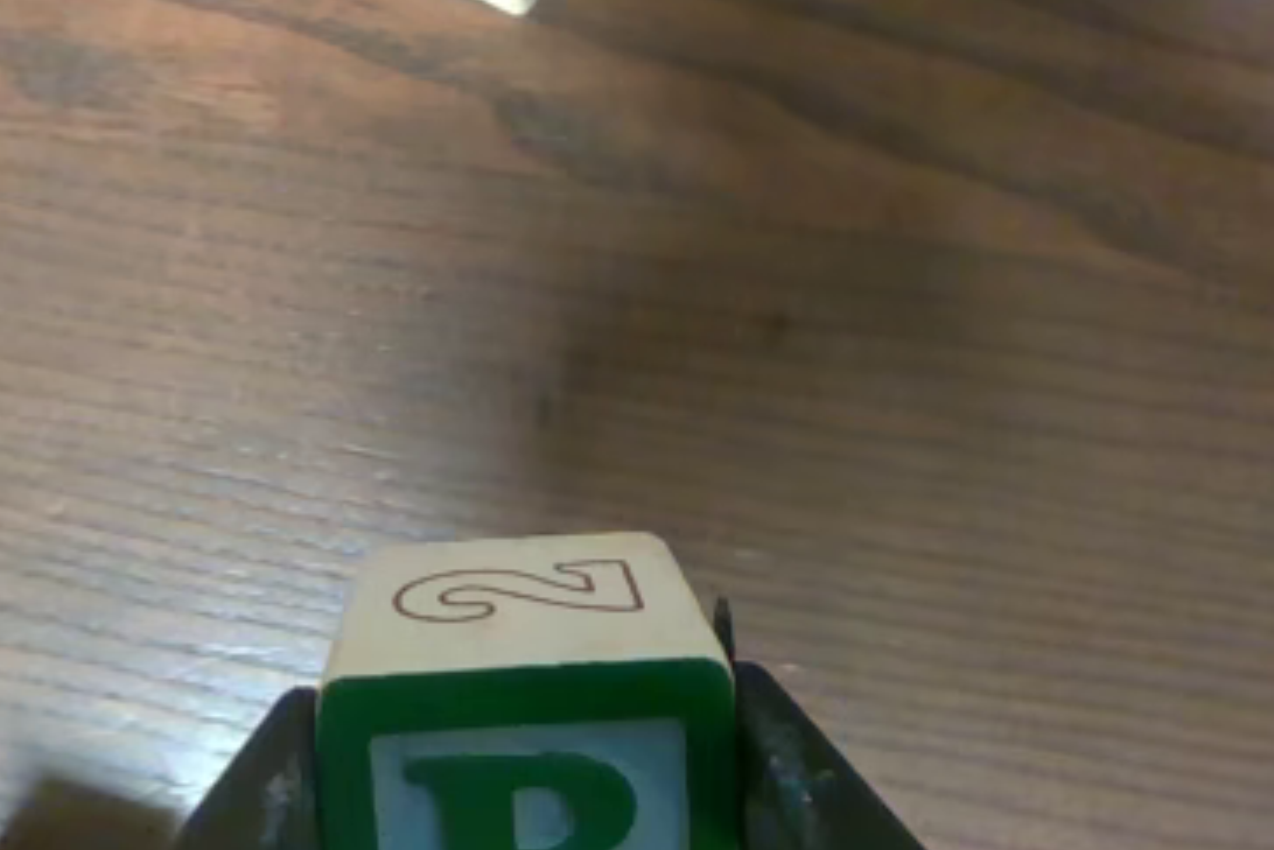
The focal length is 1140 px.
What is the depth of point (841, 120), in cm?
17.8
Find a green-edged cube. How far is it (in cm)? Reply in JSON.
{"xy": [530, 690], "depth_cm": 8.0}
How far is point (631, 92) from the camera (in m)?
0.179
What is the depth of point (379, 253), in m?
0.178
